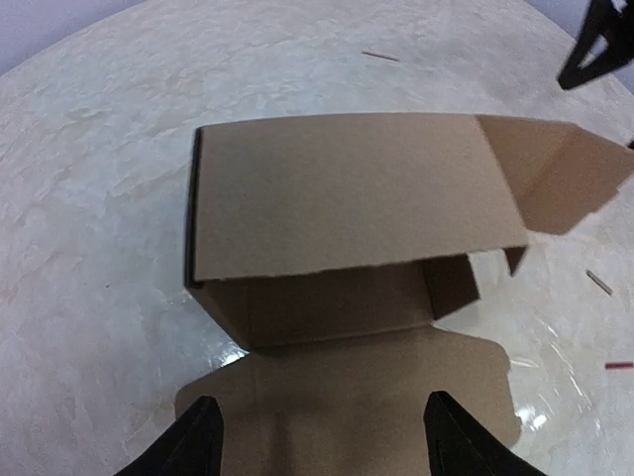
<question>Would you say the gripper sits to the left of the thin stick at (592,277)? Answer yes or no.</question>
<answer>yes</answer>
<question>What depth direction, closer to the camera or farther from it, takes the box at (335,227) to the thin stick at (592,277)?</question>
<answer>farther</answer>
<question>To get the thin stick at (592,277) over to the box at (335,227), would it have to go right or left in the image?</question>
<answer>left</answer>
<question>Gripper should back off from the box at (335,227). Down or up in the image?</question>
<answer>down</answer>
